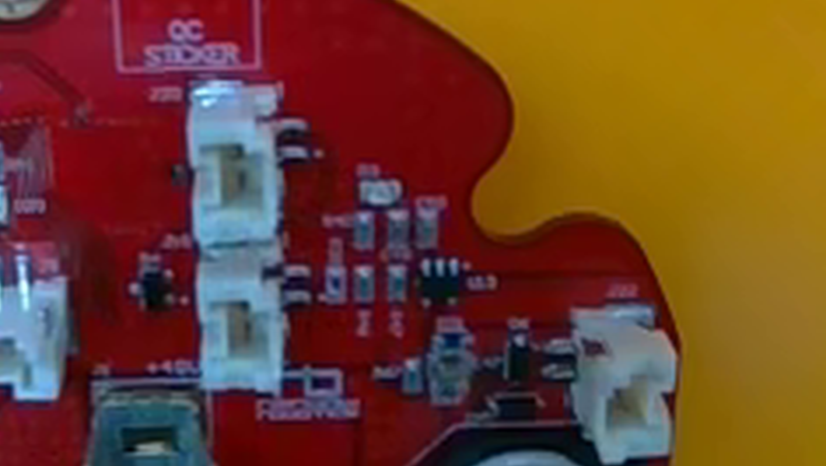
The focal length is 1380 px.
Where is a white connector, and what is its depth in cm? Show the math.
Position in the image: (621, 390)
Endpoints: (620, 461), (627, 318)
Size in the image = √((627 - 620)² + (461 - 318)²) = 143 px
True size ≈ 1.0 cm
Depth = focal length · true size / size in the image = 1380 · 1.0 / 143 = 9.7 cm
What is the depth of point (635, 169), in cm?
10.8
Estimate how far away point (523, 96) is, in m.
0.107
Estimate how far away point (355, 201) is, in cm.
9.7
